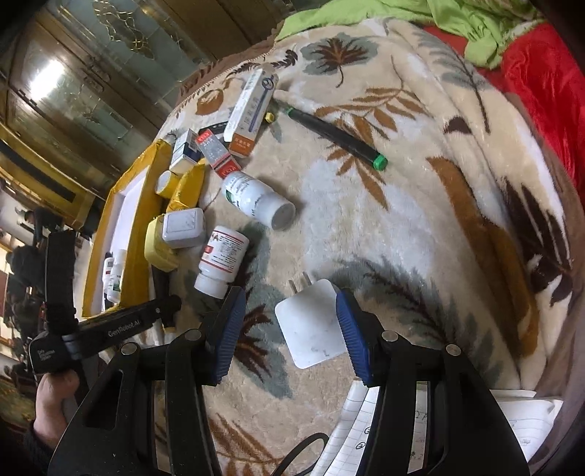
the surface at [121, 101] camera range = 37.0 in
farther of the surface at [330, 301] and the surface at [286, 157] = The surface at [286, 157]
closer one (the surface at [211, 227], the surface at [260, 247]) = The surface at [260, 247]
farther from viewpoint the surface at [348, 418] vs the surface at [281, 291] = The surface at [281, 291]
